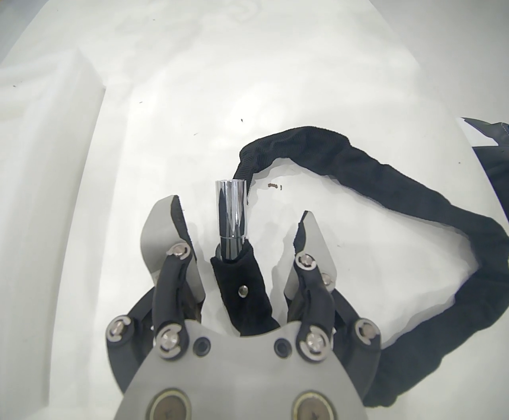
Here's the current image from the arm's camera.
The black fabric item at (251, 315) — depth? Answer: The depth is 0.11 m.
